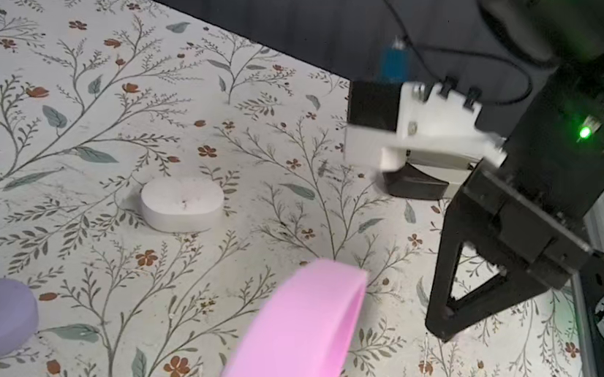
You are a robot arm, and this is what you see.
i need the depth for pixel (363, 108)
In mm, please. 259 mm.
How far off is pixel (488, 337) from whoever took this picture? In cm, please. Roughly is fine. 40 cm.
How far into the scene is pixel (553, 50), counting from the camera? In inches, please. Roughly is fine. 7 in.
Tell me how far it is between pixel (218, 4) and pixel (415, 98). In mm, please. 517 mm.
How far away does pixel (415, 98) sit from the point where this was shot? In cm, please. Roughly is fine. 25 cm.
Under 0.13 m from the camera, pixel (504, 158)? No.
